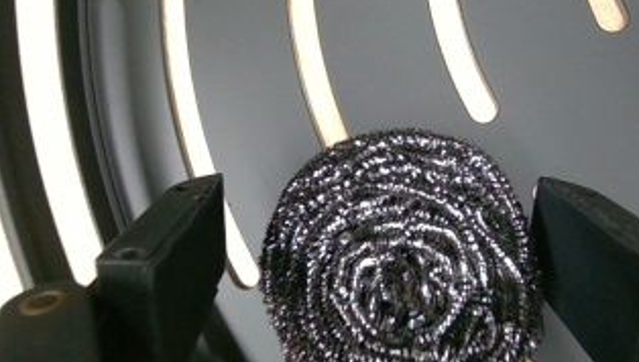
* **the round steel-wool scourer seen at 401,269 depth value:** 8.0 cm
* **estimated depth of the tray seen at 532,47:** 11.5 cm
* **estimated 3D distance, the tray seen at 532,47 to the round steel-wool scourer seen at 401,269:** 7.5 cm
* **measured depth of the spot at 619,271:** 6.5 cm
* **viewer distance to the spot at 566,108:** 11.3 cm
